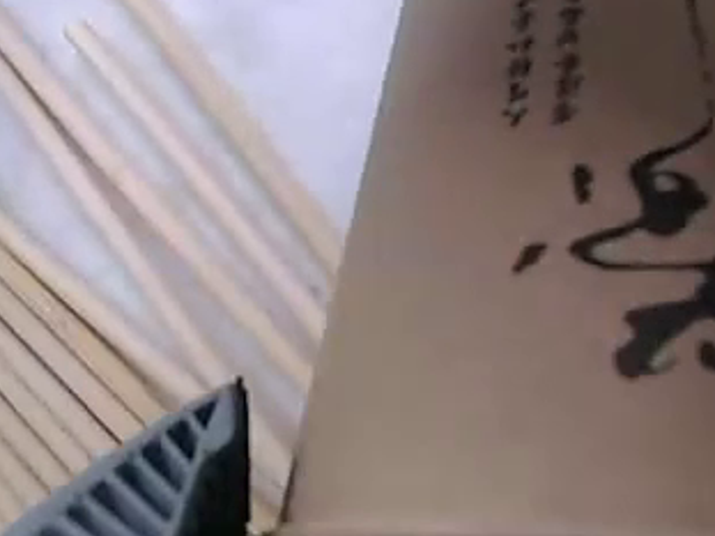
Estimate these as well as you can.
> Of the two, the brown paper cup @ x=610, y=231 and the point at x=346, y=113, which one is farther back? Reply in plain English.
My answer is the point at x=346, y=113.
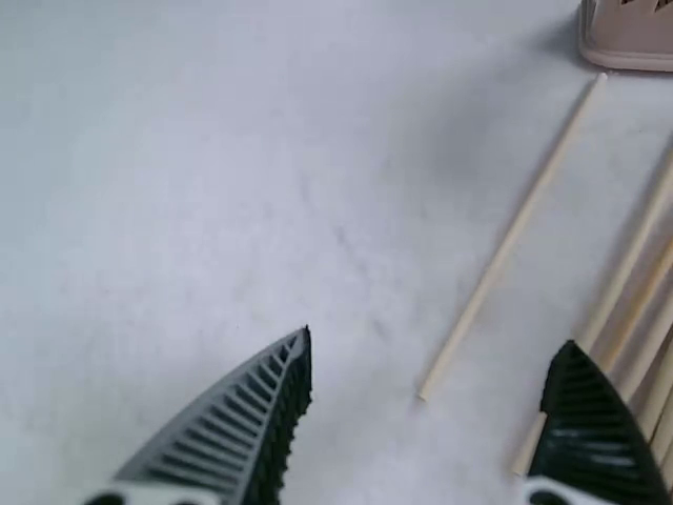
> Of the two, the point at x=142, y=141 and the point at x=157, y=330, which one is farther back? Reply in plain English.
My answer is the point at x=142, y=141.
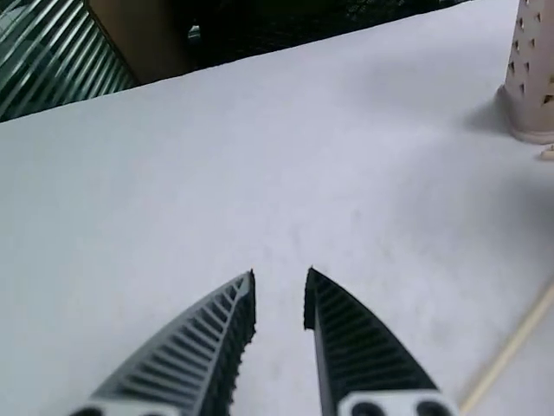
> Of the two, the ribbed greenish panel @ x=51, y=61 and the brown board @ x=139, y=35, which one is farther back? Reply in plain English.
My answer is the brown board.
